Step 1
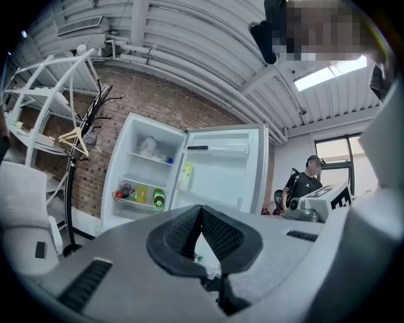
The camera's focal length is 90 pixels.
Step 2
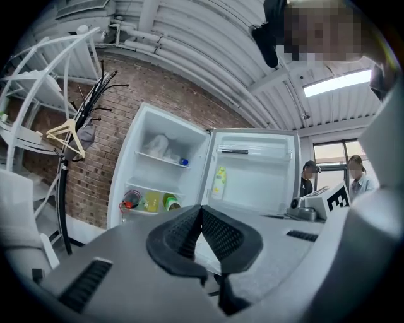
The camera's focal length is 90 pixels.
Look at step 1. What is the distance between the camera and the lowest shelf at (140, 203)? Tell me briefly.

The depth of the lowest shelf at (140, 203) is 65.8 centimeters.

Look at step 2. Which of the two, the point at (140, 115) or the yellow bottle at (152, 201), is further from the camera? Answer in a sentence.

As for the point at (140, 115) and the yellow bottle at (152, 201), the farther away is the yellow bottle at (152, 201).

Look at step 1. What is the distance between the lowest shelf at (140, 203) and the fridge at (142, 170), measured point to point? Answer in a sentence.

A straight line from the lowest shelf at (140, 203) to the fridge at (142, 170) would be 39.1 centimeters long.

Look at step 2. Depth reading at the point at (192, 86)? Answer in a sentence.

The point at (192, 86) has a depth from the camera of 128.0 centimeters.

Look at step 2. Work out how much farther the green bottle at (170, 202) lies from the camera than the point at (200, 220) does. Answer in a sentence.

Measured from the camera, the green bottle at (170, 202) sits behind the point at (200, 220) by 54.2 centimeters.

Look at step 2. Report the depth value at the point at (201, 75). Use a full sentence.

The camera's distance to the point at (201, 75) comes out to 109.3 centimeters.

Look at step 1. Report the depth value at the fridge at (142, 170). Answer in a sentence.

The picture puts the fridge at (142, 170) at a depth of 92.9 centimeters.

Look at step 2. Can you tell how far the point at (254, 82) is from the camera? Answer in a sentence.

The point at (254, 82) appears at a camera distance of 130.0 centimeters.

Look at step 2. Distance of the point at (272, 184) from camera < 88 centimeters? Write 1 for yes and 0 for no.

1

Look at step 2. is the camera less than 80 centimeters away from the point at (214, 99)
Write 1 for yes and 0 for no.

0

